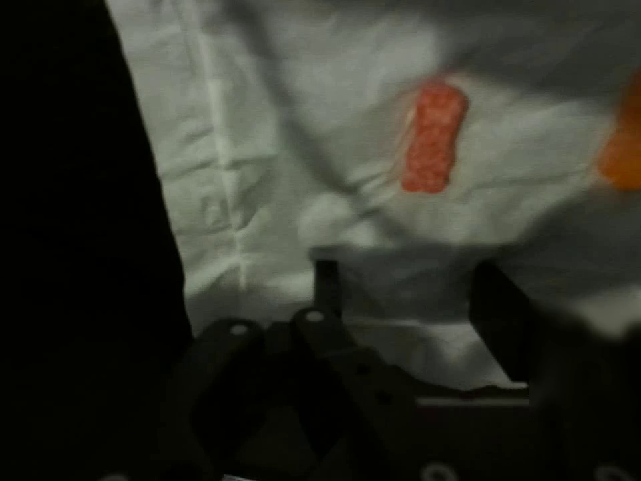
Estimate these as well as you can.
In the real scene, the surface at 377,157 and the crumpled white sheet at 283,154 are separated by 1 inch, point to point.
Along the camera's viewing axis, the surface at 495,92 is 5 inches out.
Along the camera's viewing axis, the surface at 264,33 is 4 inches out.
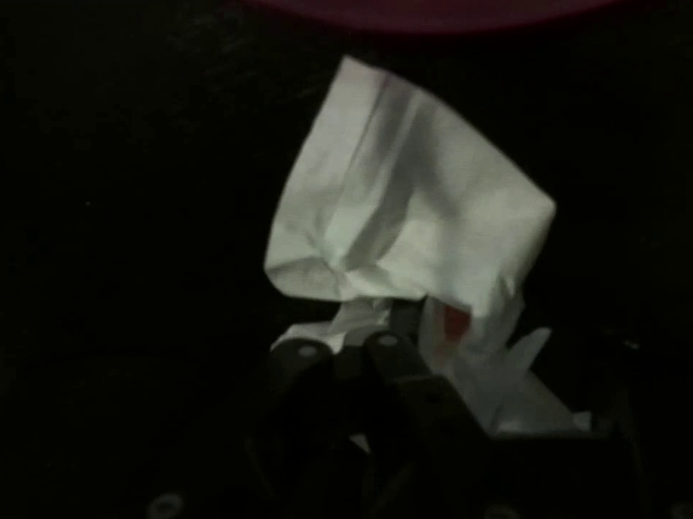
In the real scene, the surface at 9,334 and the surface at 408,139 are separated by 7 inches, point to point.
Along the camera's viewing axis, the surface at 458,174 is 5 inches out.
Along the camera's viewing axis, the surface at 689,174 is 5 inches out.
